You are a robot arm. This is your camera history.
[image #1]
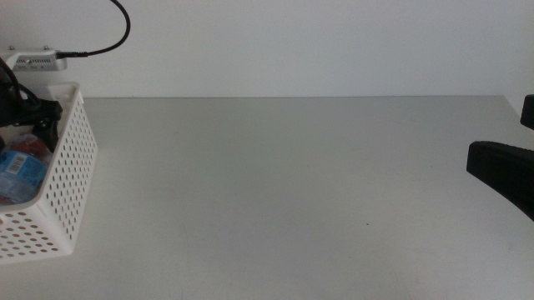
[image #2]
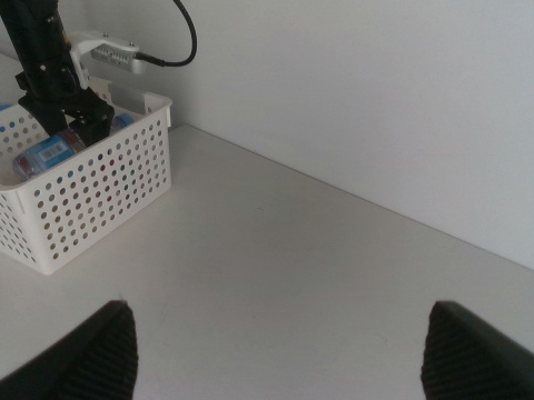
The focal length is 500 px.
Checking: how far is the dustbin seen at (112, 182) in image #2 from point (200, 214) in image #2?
about 5.8 inches
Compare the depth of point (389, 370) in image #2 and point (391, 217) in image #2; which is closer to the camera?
point (389, 370) in image #2
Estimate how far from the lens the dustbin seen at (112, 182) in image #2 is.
about 25.7 inches
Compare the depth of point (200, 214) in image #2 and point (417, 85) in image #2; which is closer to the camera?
point (417, 85) in image #2
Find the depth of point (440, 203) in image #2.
about 26.2 inches
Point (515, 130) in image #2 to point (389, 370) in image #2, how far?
about 11.5 inches
